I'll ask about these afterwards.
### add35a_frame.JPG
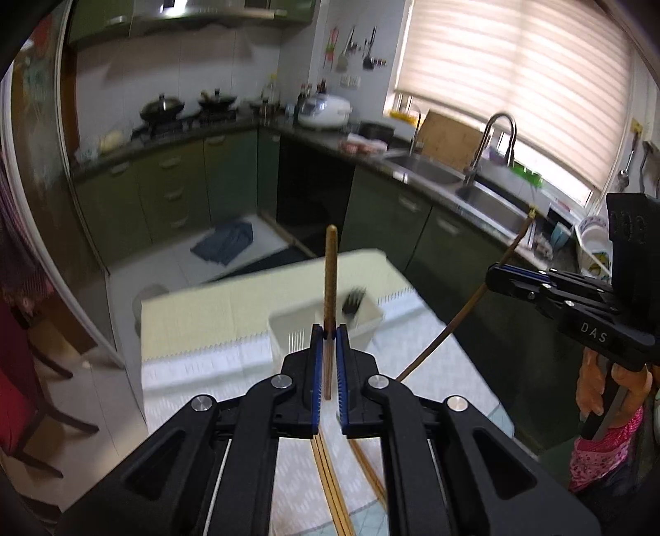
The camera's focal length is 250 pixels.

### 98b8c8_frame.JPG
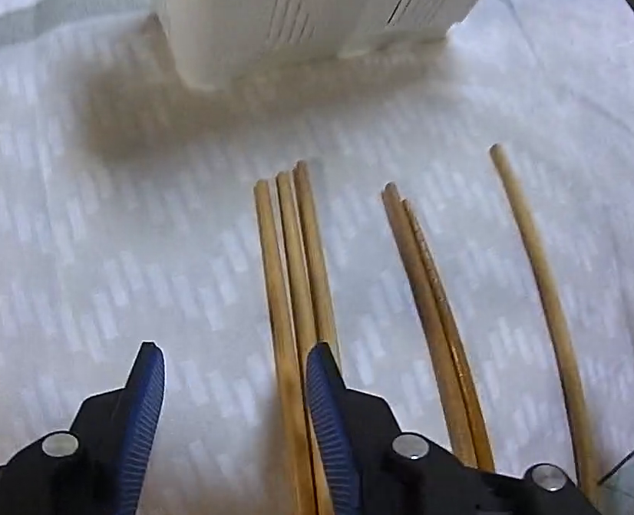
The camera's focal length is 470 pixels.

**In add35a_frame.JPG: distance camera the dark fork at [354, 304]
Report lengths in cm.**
About 35.1cm.

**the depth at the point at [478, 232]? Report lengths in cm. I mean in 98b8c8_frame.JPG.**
Maybe 18.8cm.

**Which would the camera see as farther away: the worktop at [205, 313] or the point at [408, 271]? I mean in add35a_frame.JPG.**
The point at [408, 271] is more distant.

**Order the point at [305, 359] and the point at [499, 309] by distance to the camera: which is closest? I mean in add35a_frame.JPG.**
The point at [305, 359] is closer.

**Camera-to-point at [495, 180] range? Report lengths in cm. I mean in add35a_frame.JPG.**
The camera is 107.6cm from the point at [495, 180].

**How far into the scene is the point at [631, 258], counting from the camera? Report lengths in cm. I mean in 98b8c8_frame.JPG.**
The camera is 21.2cm from the point at [631, 258].

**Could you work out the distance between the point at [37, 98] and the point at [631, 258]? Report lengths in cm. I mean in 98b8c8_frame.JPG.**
Somewhere around 29.1cm.

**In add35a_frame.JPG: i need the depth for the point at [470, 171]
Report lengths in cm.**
The depth is 102.0cm.

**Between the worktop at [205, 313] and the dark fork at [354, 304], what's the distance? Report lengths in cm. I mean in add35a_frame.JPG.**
Just about 30.4cm.

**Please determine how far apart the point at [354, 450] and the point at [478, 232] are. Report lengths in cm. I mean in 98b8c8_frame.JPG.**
Around 12.7cm, point to point.

